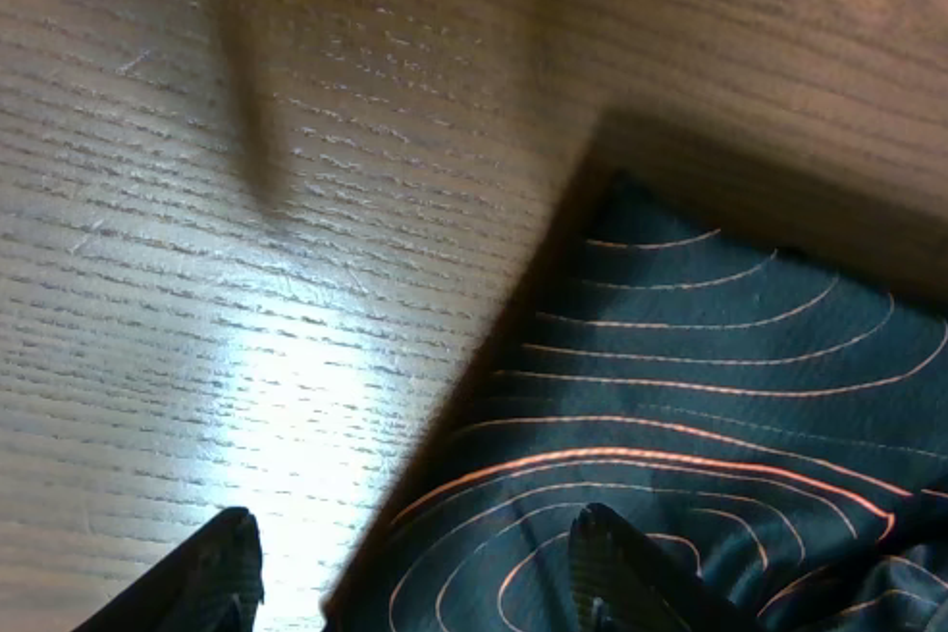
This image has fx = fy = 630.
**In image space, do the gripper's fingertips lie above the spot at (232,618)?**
yes

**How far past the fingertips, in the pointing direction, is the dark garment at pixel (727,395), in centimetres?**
6.1 centimetres

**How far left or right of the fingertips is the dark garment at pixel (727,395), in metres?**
right: 0.078 metres

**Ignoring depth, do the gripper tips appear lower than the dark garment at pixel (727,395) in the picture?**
yes

